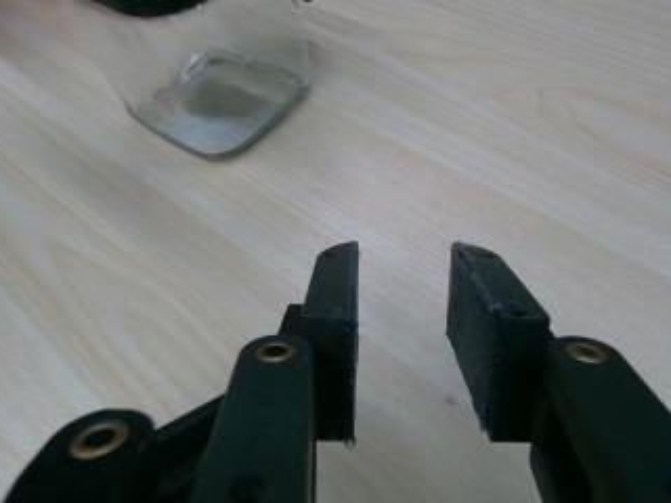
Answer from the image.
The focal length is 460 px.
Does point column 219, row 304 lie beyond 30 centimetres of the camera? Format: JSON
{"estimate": false}
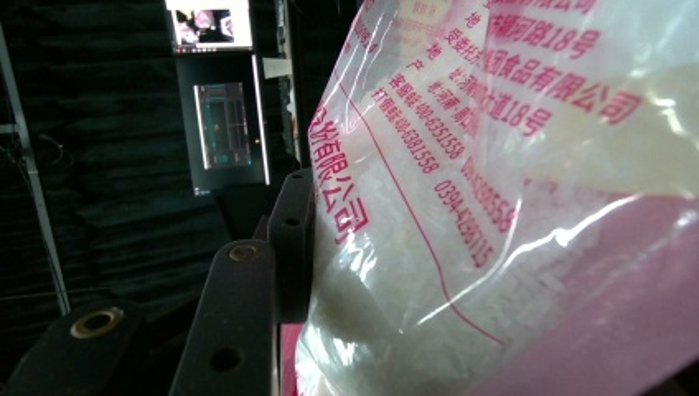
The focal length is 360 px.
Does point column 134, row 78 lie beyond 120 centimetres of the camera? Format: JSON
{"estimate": true}
